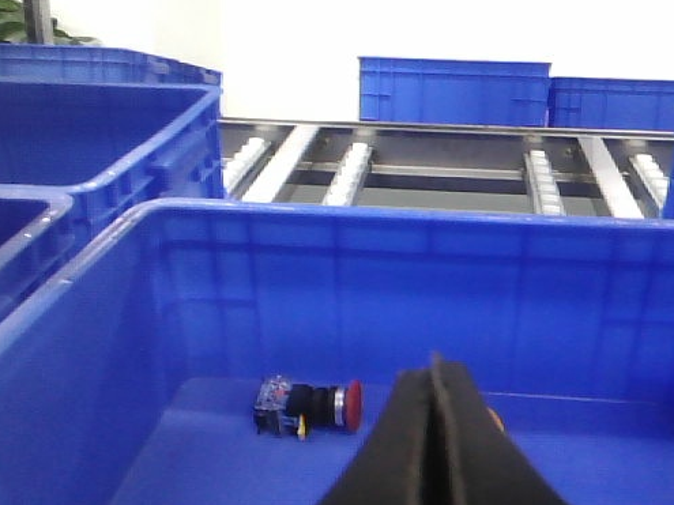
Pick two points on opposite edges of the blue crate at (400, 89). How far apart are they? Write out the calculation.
True size ≈ 41.4 cm
Edges: (361, 89), (546, 95)
Size in pixels = sqrt((546 - 361)^2 + (95 - 89)^2) = 185 px
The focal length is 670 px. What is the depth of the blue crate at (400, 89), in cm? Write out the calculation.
Distance = focal length * true size / size in pixels = 670 * 41.4 / 185 = 149.9 cm
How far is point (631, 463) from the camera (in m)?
0.490
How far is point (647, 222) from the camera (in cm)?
47.8
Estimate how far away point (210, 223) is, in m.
0.495
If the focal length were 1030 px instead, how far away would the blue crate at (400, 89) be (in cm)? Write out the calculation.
Distance = focal length * true size / size in pixels = 1030 * 41.4 / 185 = 230.5 cm
